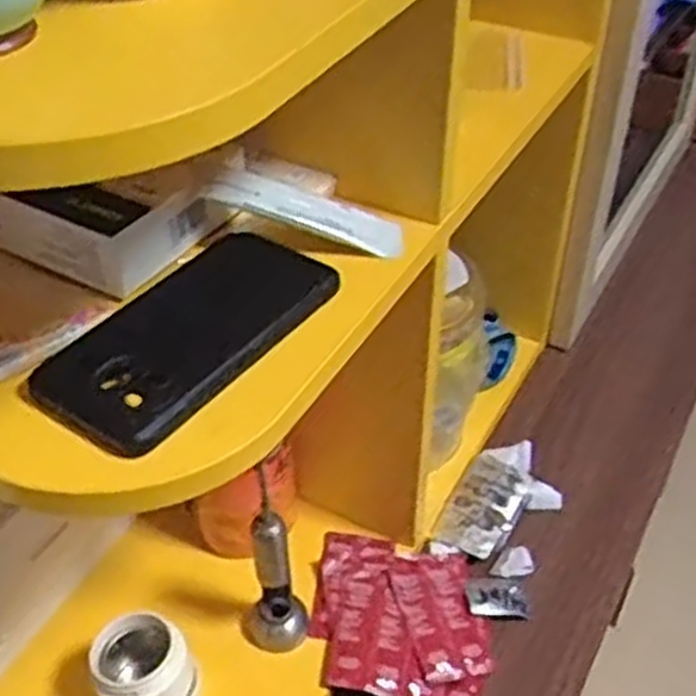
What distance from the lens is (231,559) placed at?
75.6cm

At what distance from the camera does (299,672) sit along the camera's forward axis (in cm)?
68.9

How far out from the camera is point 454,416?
2.692 ft

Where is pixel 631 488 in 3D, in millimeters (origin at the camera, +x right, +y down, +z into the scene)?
(357, 177, 1204)

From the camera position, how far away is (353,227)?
0.545 m

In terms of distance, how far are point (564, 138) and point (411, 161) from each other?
14.14 inches

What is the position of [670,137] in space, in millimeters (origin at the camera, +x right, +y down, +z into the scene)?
(418, -273, 1243)

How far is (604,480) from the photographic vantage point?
47.09 inches

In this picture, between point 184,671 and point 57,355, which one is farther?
point 184,671

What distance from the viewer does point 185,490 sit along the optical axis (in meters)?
0.426

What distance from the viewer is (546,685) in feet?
2.395

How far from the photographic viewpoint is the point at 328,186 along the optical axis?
0.579 meters

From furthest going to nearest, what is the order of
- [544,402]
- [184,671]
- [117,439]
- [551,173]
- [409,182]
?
[544,402], [551,173], [184,671], [409,182], [117,439]

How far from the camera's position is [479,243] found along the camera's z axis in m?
1.074

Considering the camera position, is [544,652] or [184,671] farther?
[544,652]

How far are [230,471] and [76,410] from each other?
79 millimetres

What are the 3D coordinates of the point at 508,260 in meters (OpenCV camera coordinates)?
(0.181, -0.099, 1.077)

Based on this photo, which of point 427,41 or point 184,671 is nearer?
point 427,41

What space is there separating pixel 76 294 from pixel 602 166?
1.888 ft

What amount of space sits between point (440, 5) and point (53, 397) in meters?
0.282

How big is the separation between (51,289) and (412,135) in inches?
8.97

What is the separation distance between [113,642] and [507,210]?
59.9 cm

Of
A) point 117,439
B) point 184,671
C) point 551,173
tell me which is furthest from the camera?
point 551,173
